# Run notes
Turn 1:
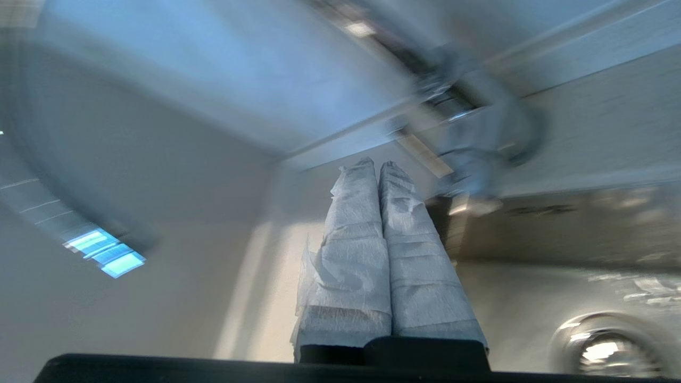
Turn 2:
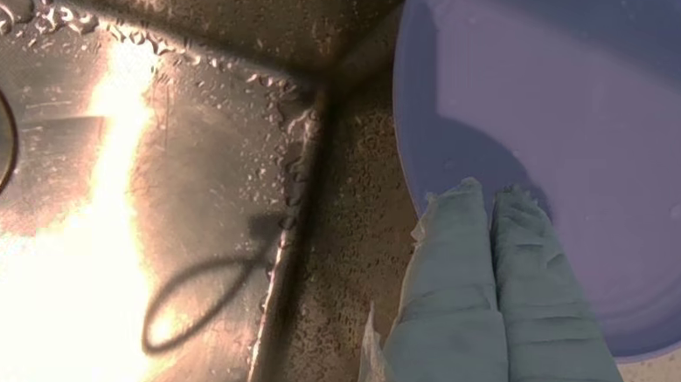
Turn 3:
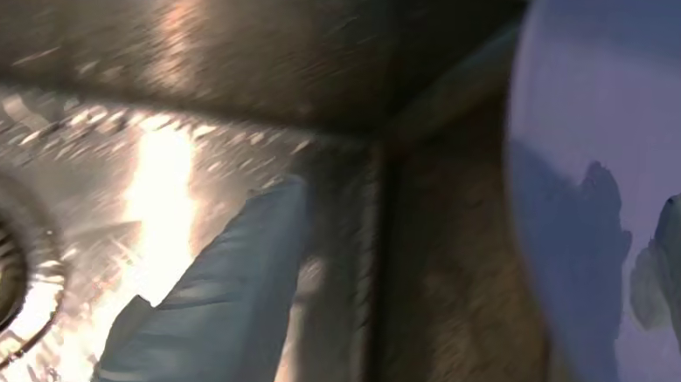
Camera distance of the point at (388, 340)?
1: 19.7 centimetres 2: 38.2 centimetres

2

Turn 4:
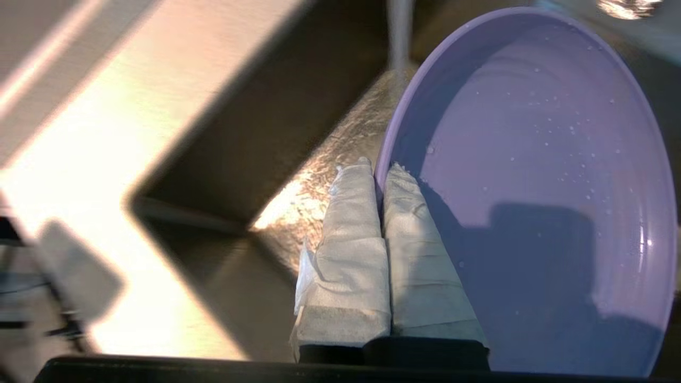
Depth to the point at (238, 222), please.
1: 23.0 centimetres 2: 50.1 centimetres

2

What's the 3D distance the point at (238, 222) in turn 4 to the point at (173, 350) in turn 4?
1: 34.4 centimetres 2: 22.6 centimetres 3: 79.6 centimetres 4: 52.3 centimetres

2

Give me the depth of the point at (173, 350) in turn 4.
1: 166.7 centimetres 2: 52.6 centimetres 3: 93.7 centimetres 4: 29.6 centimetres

4

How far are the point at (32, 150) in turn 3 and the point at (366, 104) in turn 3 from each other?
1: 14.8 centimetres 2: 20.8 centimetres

2

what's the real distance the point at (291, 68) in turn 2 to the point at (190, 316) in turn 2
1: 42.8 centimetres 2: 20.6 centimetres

2

